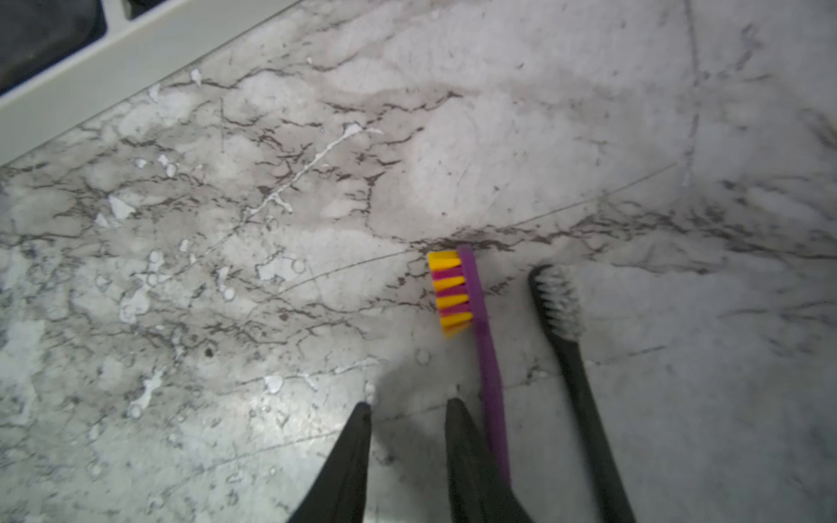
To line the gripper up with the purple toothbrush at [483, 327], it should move 23 mm right and 28 mm up.
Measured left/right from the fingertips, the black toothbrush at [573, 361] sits 51 mm right.
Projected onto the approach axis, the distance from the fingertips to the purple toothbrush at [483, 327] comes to 10 mm.
